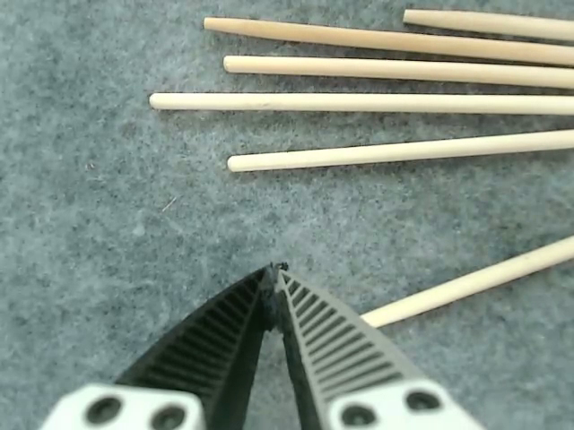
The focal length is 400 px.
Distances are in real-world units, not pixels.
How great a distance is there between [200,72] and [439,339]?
123mm

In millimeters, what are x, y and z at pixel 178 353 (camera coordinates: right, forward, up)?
(-24, 92, -31)

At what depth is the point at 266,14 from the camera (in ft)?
0.480

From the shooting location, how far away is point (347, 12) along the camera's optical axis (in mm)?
142

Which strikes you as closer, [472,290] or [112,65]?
[472,290]

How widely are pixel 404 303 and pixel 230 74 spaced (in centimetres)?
9.9

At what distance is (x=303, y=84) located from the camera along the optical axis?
0.142 meters

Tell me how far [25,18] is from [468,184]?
7.05 inches

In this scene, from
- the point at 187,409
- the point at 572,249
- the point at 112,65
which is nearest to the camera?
the point at 187,409

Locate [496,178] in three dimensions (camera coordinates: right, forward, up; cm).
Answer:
(6.8, 13.1, 1.2)

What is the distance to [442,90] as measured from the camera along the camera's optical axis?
0.136 m

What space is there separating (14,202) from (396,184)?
0.465 ft

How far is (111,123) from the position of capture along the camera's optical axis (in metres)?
0.151

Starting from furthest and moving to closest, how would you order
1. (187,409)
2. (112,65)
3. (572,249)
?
(112,65), (572,249), (187,409)

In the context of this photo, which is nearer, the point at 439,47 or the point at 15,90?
the point at 439,47

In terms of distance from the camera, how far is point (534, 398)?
0.409 feet

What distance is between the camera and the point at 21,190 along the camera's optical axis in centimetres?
15.4

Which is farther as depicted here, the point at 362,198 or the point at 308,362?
the point at 362,198

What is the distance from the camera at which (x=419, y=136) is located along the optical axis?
0.136m

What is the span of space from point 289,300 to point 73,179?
0.318 ft

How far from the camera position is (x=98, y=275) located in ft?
0.483

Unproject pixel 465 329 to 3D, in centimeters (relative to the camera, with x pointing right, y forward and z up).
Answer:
(5.7, 12.9, -3.6)
